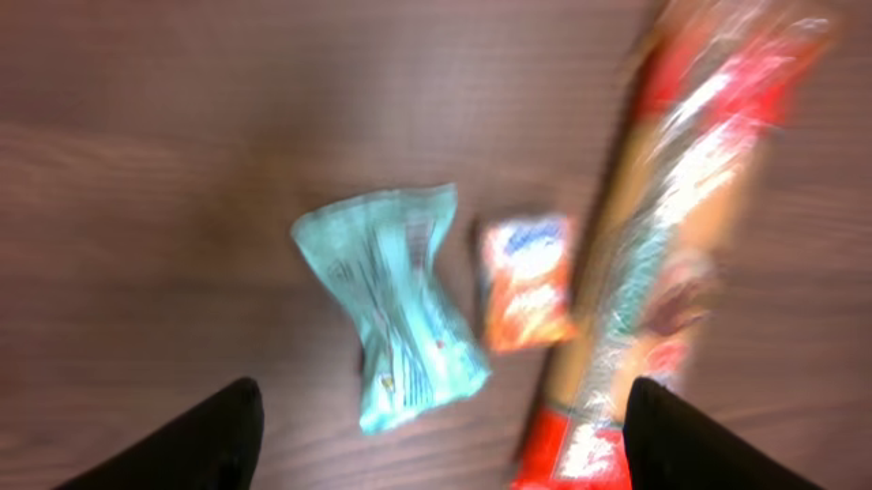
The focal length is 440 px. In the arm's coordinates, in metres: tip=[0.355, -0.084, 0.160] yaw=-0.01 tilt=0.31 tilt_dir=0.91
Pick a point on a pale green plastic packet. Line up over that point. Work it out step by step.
Pale green plastic packet: at (371, 237)
Going straight down, the gripper lands at: (383, 254)
Offset right in the picture ≈ -0.006 m
Offset up in the picture ≈ 0.008 m
Picture right, in the arm's axes = (cos(yaw), sin(yaw)) = (cos(-0.01), sin(-0.01)) = (1.000, -0.010)
Picture up, in the arm's axes = (-sin(yaw), cos(yaw)) = (0.010, 1.000)
Move = offset right × picture right + offset up × picture up = -0.006 × (1.000, -0.010) + 0.008 × (0.010, 1.000) = (-0.006, 0.008) m
New position = tip + move = (0.355, -0.084) + (-0.006, 0.008) = (0.349, -0.076) m
Length of the move = √((-0.006)² + 0.008²) = 0.010 m
Lined up before the move (within 0.02 m)? 0.010 < 0.02, so yes
